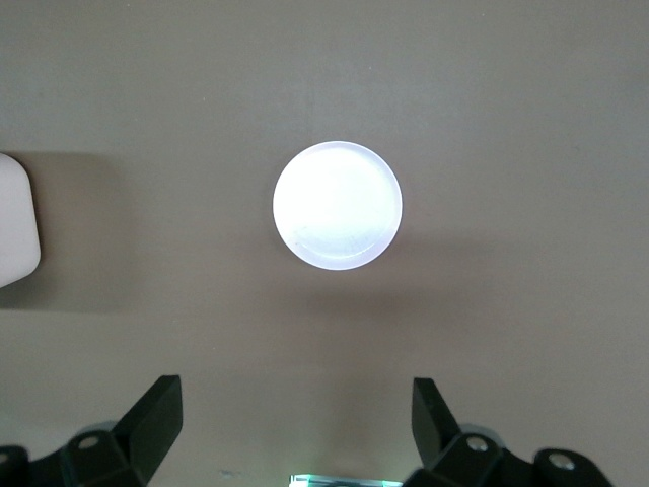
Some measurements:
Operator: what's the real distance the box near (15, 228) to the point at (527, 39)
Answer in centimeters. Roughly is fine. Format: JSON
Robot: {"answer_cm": 77}
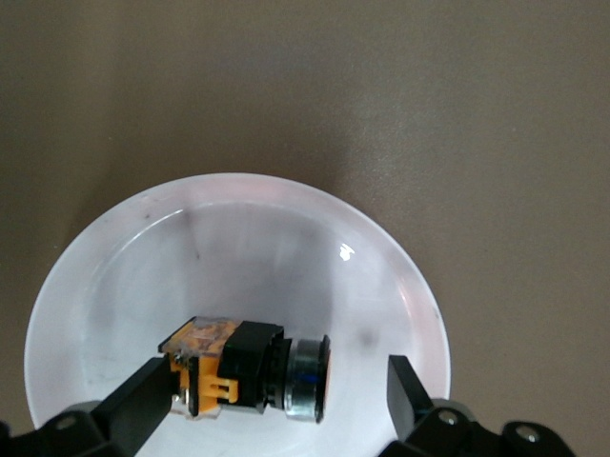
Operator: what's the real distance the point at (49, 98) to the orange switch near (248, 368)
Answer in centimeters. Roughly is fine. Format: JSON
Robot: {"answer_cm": 15}
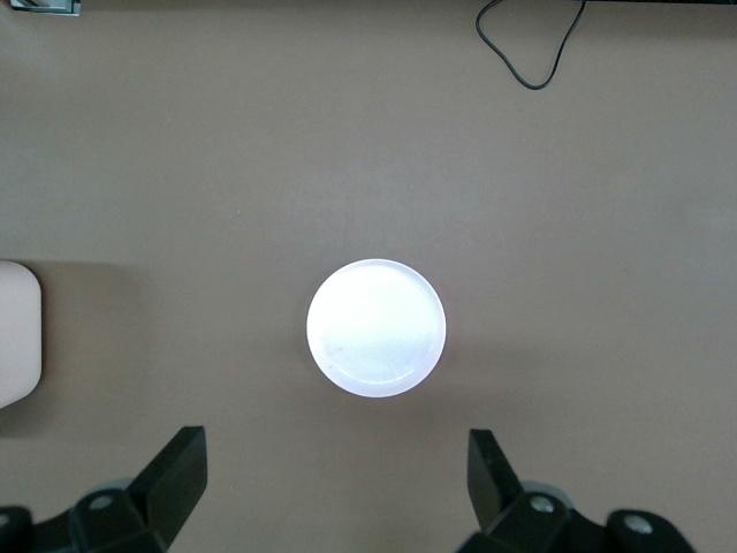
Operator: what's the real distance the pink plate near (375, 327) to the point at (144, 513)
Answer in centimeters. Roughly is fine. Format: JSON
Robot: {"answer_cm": 50}
